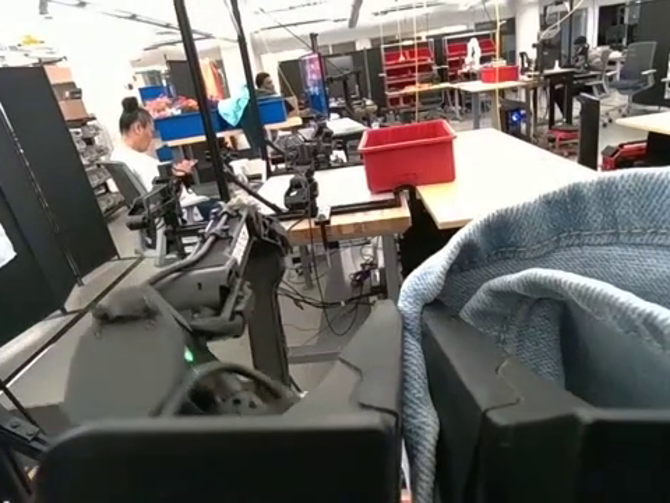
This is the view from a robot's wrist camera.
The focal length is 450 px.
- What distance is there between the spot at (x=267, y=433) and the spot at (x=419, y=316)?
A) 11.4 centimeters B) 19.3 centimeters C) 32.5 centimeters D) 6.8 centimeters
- D
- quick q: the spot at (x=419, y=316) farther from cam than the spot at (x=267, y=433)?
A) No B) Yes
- B
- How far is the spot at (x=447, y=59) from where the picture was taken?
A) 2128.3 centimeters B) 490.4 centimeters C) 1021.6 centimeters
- B
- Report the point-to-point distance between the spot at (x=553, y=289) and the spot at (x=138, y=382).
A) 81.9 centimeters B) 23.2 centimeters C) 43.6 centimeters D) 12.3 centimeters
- B
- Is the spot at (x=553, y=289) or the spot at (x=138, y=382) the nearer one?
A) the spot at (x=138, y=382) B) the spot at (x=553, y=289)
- B
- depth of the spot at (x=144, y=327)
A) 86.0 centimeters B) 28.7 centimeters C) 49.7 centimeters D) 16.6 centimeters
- B
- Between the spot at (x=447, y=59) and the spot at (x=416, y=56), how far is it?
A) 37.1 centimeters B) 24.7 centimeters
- A
